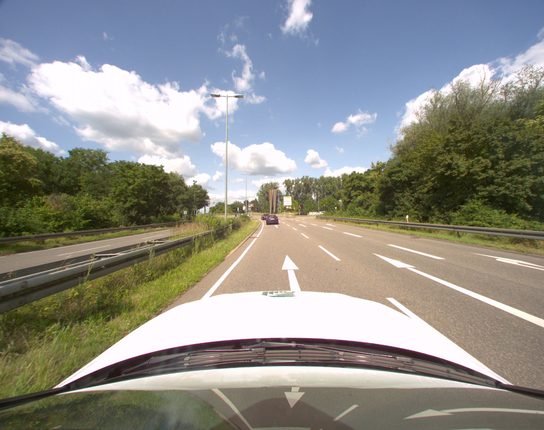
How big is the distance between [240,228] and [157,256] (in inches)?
543

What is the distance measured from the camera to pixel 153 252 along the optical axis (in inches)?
191

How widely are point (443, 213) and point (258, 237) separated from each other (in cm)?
1428

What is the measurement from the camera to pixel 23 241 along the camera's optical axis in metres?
11.2

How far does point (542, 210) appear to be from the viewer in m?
12.3

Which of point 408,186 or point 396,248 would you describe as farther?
point 408,186

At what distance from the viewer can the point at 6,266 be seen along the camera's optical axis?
6.85m

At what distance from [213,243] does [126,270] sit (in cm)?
493

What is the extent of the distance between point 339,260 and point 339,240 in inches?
188

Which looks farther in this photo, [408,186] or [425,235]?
[408,186]

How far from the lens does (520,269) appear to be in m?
5.31

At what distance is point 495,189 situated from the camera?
12.0m

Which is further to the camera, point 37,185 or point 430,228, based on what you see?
point 37,185

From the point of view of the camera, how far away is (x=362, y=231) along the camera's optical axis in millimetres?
16024

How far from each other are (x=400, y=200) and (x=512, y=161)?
900cm

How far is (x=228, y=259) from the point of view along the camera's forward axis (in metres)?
6.96

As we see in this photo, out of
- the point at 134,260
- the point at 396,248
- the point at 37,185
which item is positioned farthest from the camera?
the point at 37,185

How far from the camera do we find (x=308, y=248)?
8898 mm

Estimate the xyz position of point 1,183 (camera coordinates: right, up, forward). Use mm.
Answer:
(-36361, 3959, 26954)

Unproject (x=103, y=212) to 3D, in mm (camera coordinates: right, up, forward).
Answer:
(-18999, 151, 22422)

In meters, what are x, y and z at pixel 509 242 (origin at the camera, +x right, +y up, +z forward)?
(10.05, -1.20, 8.74)

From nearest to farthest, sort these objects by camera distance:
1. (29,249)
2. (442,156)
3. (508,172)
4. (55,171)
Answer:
(29,249) → (508,172) → (442,156) → (55,171)

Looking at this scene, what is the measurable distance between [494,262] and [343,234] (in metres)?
8.24
